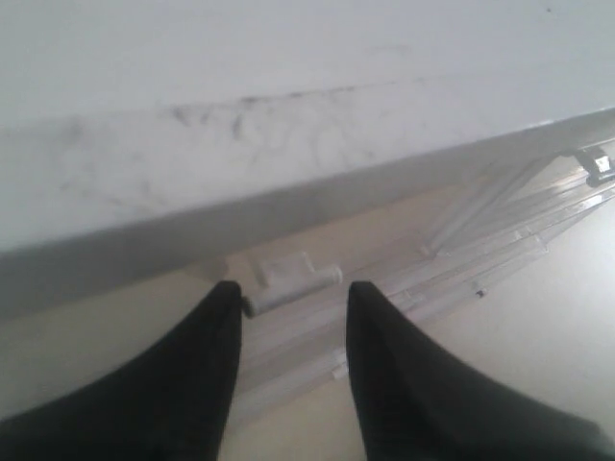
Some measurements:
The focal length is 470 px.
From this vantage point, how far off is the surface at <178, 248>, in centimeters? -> 6.9 centimeters.
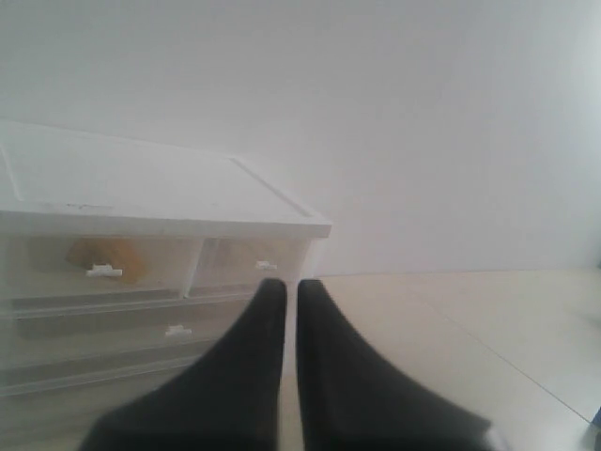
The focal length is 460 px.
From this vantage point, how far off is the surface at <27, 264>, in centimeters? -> 38.4 centimeters.
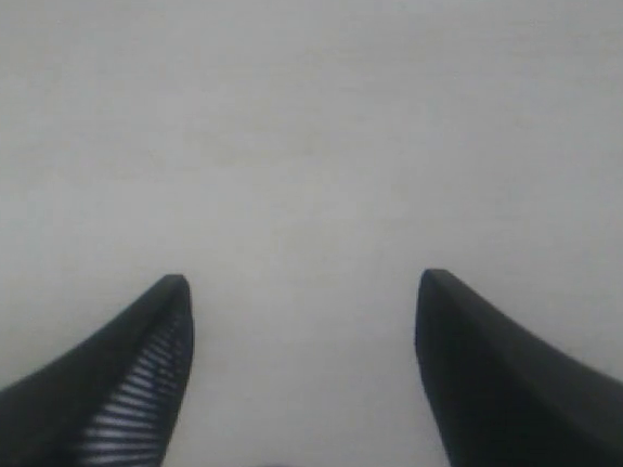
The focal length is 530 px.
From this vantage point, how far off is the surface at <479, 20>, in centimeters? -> 17.0 centimeters.
